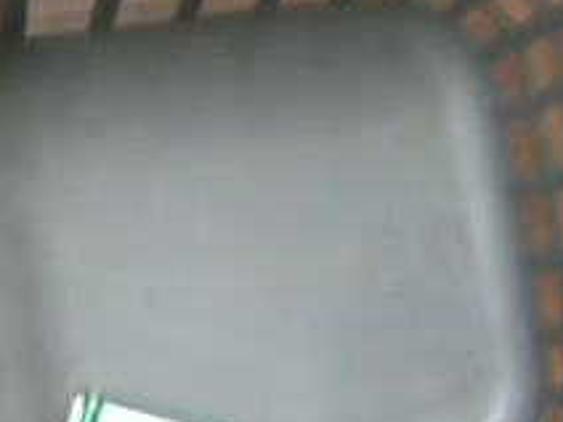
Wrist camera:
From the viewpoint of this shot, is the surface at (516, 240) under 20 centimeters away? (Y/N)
N
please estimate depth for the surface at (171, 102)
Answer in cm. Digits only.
37.8
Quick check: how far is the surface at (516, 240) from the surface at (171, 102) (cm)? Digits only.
18.0
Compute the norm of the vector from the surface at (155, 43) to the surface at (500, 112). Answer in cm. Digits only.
16.9
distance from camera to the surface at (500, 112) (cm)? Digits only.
42.7
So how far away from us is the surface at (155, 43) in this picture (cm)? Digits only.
37.8
